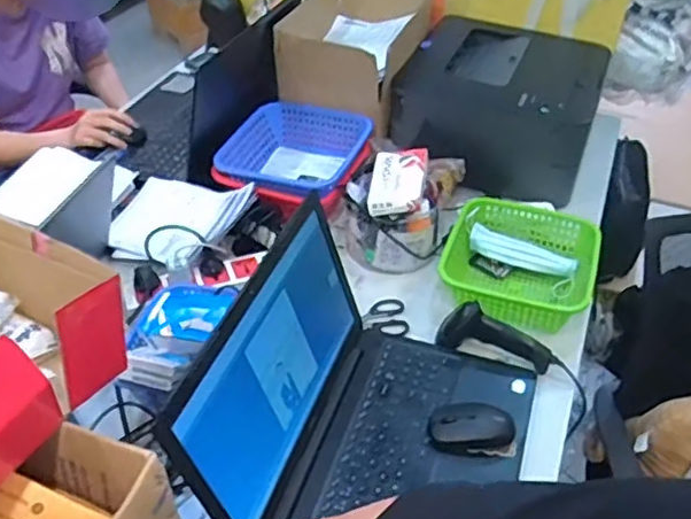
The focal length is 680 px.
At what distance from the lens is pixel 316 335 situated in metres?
0.861

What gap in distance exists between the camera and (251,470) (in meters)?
0.734

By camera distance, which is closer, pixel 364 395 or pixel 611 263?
pixel 364 395

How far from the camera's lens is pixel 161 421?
614mm

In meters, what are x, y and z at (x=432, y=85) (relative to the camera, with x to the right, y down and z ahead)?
(0.155, -0.308, 1.199)

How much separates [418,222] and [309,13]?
650 mm

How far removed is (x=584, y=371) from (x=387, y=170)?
1.022m

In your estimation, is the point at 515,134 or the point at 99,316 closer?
the point at 99,316

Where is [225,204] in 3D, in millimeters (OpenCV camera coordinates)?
(-188, -86, 1098)

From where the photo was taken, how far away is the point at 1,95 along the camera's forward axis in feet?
4.864

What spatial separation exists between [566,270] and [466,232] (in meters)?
0.170

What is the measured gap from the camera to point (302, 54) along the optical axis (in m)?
1.191

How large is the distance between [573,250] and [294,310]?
0.504 meters

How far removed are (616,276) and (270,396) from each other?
4.383 ft

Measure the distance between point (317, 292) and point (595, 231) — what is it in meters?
0.468

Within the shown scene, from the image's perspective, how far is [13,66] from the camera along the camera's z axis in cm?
148.4

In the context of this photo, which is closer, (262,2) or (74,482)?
(74,482)

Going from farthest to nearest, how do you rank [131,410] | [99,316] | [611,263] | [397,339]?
[611,263], [397,339], [131,410], [99,316]

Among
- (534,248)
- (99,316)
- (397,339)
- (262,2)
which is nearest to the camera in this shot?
(99,316)

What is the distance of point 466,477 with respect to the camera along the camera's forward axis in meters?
0.808

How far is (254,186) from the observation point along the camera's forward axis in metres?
1.107

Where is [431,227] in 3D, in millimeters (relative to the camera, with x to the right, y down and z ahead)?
(136, -50, 1070)

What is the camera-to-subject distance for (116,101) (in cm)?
171.0
